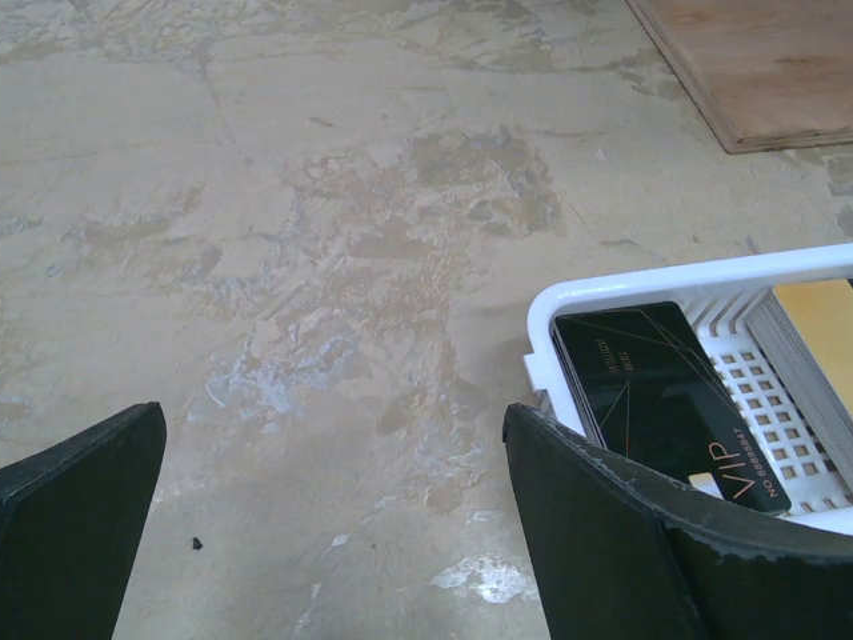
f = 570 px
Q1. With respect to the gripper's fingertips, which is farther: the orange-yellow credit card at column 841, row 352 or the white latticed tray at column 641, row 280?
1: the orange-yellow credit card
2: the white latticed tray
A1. 1

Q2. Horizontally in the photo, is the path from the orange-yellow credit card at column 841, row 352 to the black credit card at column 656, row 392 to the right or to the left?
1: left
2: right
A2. 1

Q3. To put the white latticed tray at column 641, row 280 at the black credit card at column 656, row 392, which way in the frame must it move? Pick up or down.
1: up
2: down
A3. 2

